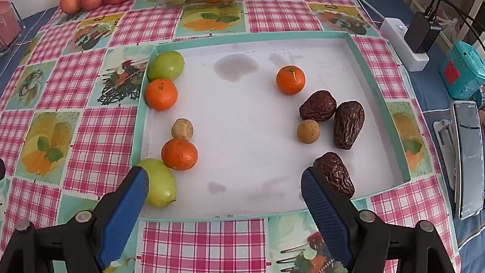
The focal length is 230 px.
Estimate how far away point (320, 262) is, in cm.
17.3
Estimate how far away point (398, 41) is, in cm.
31.1
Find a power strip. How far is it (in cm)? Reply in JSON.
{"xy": [409, 45], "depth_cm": 29.3}
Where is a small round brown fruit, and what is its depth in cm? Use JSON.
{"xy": [308, 131], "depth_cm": 23.0}
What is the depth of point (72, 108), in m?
0.299
